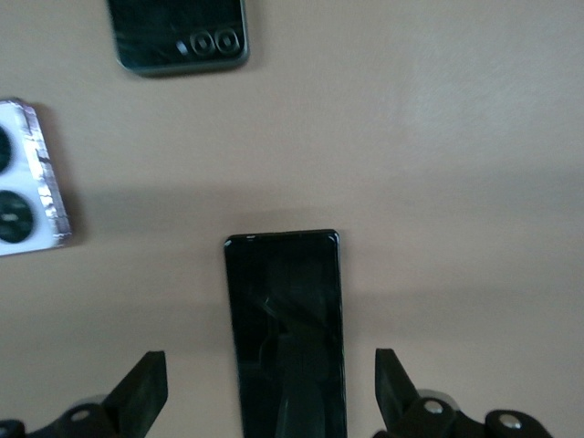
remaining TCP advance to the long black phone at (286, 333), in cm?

About 6.4 cm.

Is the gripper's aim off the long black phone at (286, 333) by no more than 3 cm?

Yes.

